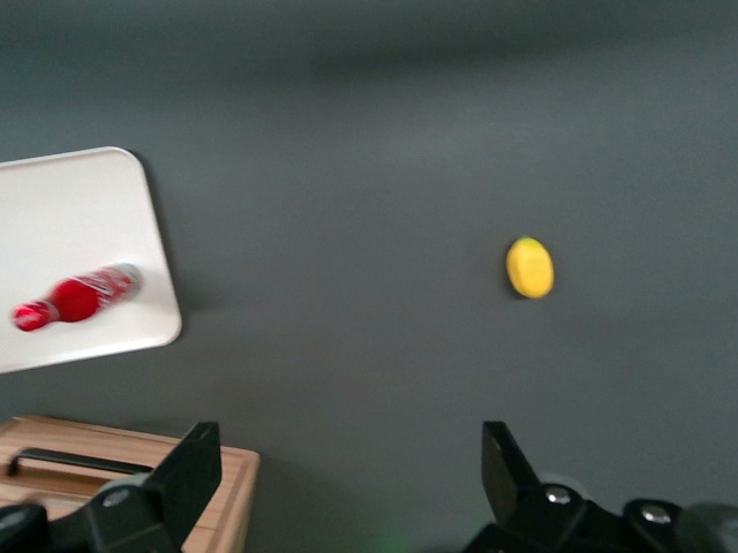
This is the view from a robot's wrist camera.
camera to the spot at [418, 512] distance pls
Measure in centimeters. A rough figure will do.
It's about 68cm away.
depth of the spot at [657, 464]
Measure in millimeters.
About 700mm.
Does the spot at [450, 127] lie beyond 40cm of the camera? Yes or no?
yes
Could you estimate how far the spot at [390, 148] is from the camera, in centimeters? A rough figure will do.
I'd estimate 59cm.
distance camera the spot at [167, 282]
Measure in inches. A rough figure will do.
That's 23in.
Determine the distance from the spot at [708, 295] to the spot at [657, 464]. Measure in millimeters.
I get 279mm.
